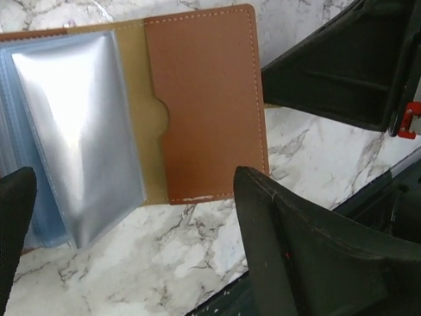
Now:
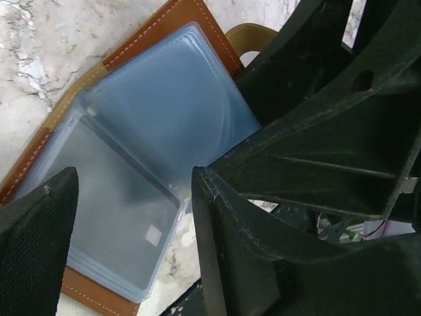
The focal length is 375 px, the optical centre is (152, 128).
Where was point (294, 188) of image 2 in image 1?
moved
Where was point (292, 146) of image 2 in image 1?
moved
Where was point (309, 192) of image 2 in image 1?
moved
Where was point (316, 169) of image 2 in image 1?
moved
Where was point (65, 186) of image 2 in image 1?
on the gripper
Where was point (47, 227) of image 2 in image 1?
on the gripper
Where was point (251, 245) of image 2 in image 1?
on the gripper
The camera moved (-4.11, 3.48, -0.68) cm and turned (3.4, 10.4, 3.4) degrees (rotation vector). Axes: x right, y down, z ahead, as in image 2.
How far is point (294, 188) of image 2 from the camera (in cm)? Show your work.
Same point in image 1: it moved, so can't triangulate
Estimated depth ≈ 16.8 cm
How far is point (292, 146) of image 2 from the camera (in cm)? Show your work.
Same point in image 1: it moved, so can't triangulate
Estimated depth ≈ 15.5 cm
